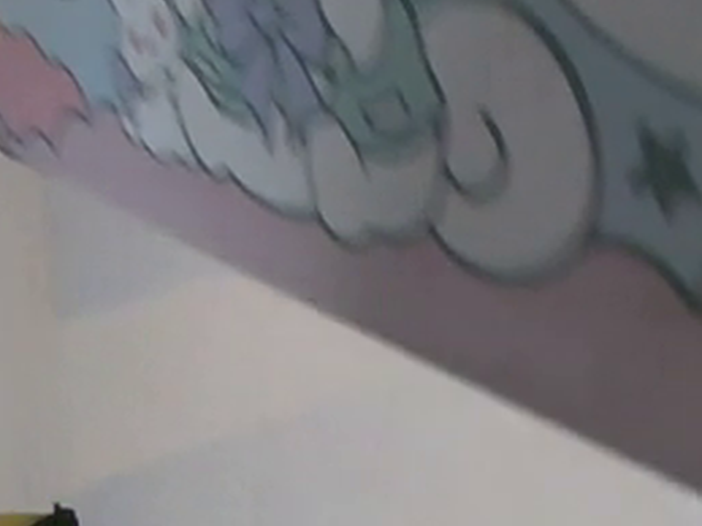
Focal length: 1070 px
point (548, 435) distance to camera	19.1 cm
camera-to-point (323, 486) distance	26.3 cm
nearer of point (659, 402) and point (201, 372)	point (659, 402)
